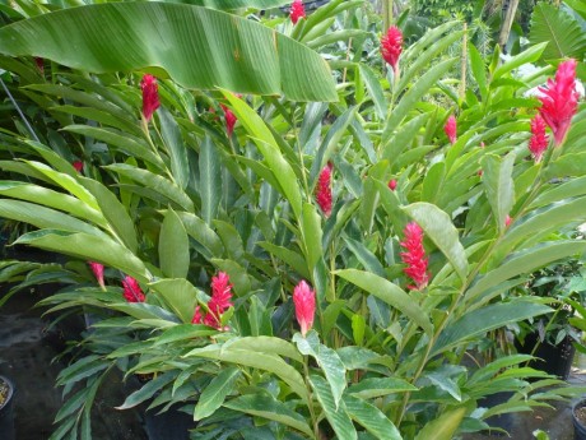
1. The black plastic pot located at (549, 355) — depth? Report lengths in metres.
around 4.75 m
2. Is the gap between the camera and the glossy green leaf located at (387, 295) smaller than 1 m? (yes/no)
no
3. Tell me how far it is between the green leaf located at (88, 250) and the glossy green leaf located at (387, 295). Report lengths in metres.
around 0.77 m
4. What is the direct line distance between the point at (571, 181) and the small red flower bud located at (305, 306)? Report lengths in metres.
around 0.71 m
